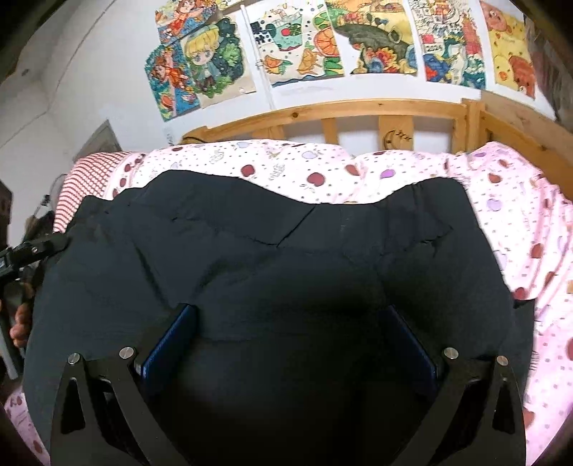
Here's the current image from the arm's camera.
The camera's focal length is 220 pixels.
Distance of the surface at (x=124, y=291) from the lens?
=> 0.123m
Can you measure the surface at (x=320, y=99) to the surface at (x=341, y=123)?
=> 0.110m
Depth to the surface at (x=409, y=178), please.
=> 0.198m
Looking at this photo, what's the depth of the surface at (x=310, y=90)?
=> 0.607m
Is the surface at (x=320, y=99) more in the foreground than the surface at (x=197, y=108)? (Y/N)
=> Y
